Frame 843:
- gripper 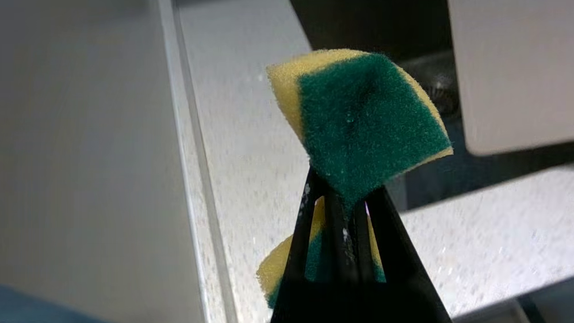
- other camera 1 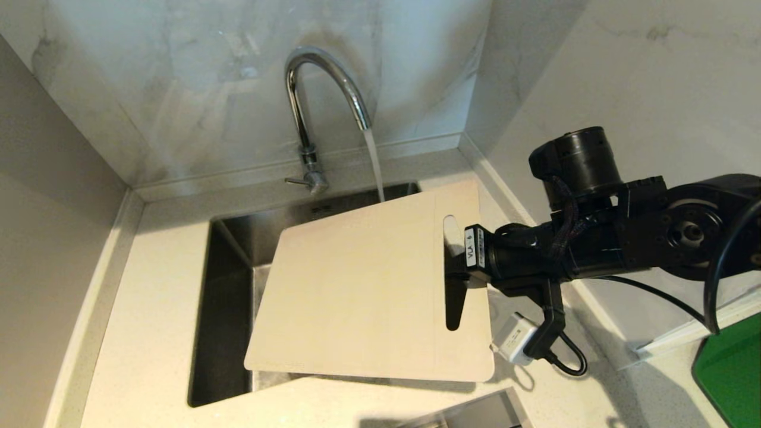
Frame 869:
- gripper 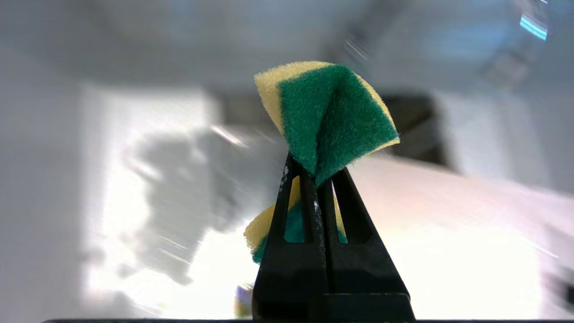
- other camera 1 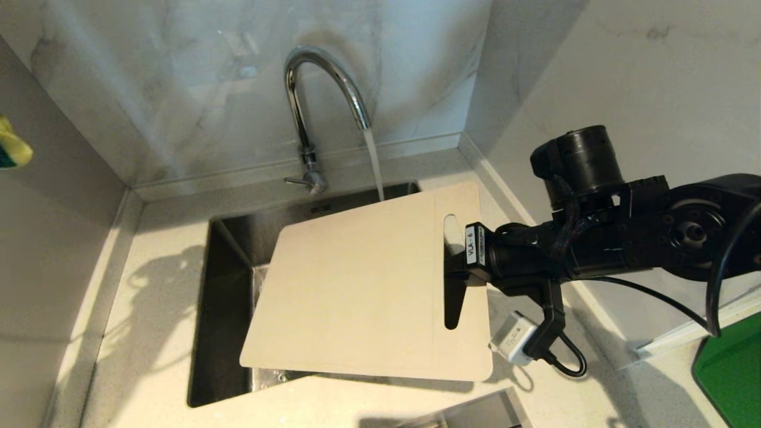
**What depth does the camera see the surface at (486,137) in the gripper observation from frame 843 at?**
Roughly 353 mm.

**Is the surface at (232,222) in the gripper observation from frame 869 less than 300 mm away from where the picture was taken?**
No.

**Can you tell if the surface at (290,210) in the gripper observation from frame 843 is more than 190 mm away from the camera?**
Yes.

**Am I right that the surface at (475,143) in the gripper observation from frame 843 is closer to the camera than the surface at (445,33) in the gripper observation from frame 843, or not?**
Yes.

